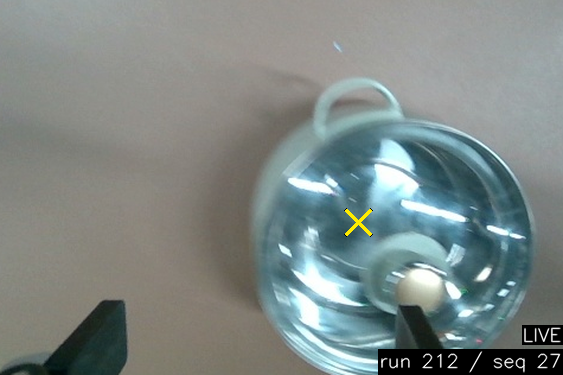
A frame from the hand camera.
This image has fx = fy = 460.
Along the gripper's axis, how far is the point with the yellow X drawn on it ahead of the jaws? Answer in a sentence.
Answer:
Depth-wise, along the approach, the point with the yellow X drawn on it lies in front of the fingers by 33.2 centimetres.
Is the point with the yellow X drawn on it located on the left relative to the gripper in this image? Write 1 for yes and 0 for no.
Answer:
0
